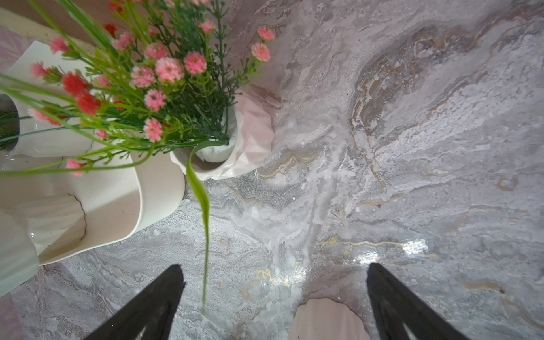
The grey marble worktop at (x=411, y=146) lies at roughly 18.9 cm from the camera.
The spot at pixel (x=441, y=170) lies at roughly 18.3 cm from the camera.
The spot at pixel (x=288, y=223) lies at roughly 23.5 cm from the camera.
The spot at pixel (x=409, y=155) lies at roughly 19.0 cm from the camera.
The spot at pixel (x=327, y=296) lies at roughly 22.8 cm from the camera.
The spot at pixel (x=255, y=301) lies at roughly 25.9 cm from the camera.
